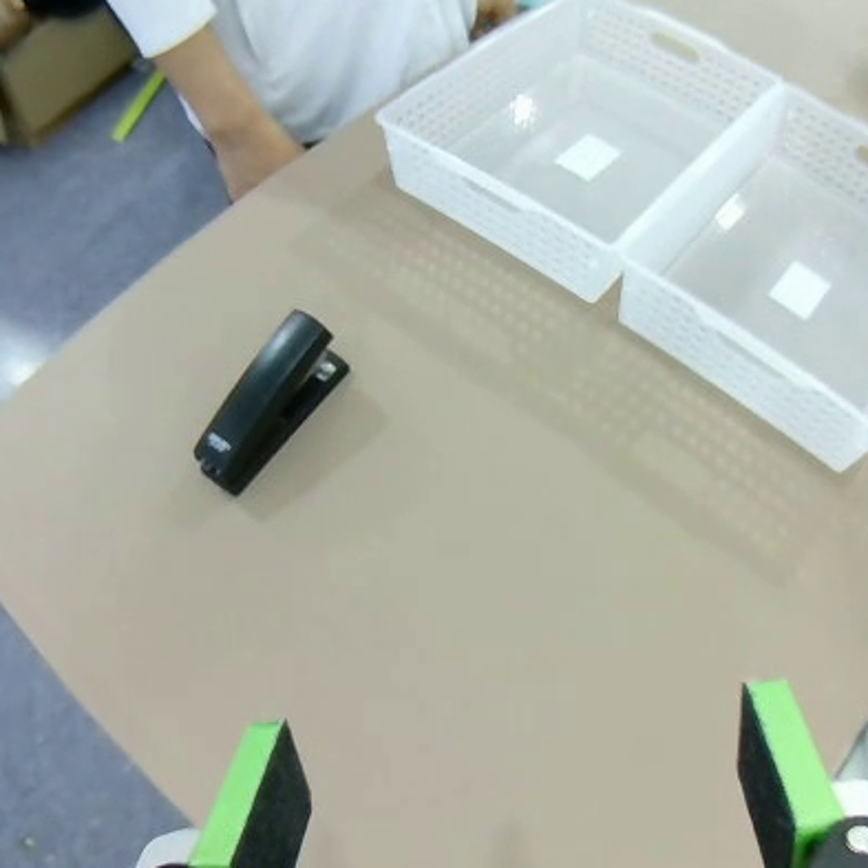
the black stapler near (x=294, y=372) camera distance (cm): 48.7
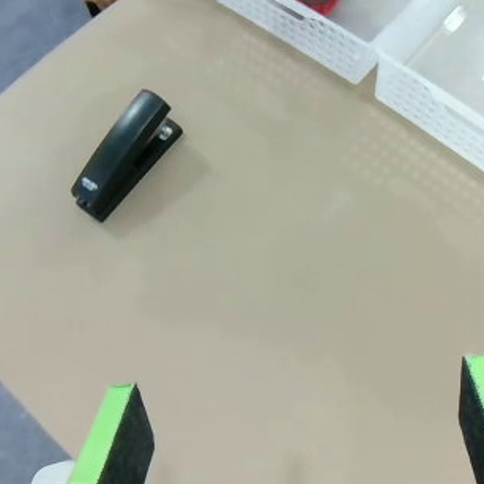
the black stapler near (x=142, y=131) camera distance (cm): 48.5
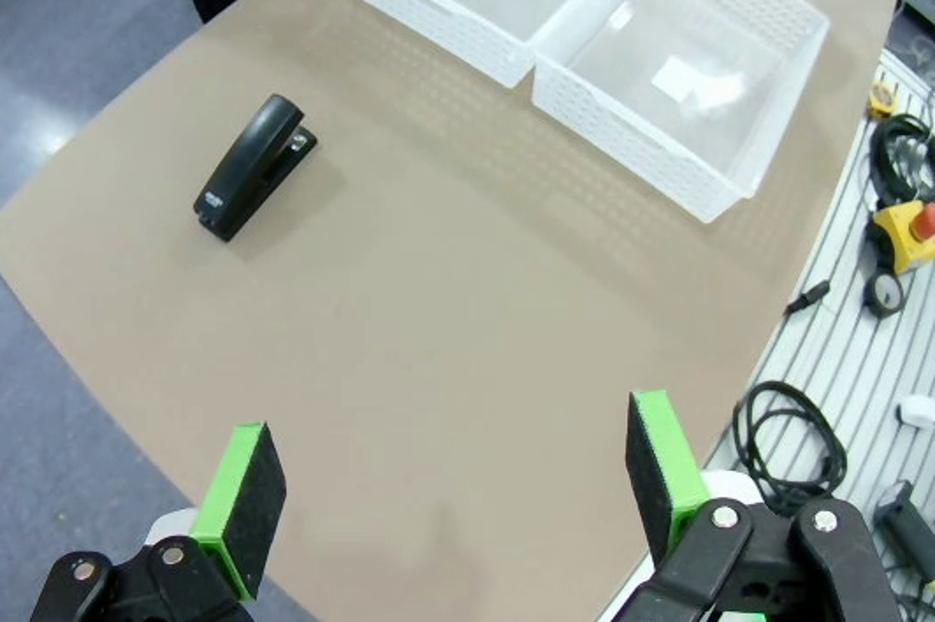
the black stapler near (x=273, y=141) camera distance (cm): 48.5
